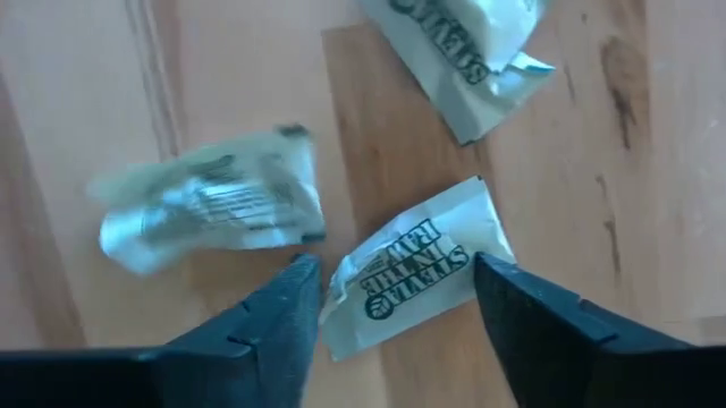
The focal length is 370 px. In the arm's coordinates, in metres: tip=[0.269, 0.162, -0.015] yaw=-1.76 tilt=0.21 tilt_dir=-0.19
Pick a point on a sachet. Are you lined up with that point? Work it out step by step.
Sachet: at (411, 272)
Spot straight below the gripper: (405, 268)
Error right in the image ~ 0.001 m
Error up in the image ~ 0.001 m
Image right, in the arm's axes = (cos(yaw), sin(yaw)) = (cos(-1.76), sin(-1.76)) = (-0.188, -0.982)
Image up, in the arm's axes = (-sin(yaw), cos(yaw)) = (0.982, -0.188)
Move = error right * image right + error up * image up = 0.001 * (-0.188, -0.982) + 0.001 * (0.982, -0.188) = (0.001, -0.001) m
New position = tip + move = (0.269, 0.162) + (0.001, -0.001) = (0.270, 0.161) m
Length of the move = sqrt(0.001**2 + (-0.001)**2) = 0.001 m
Lined up (within 0.02 m)? 0.001 < 0.02, so yes
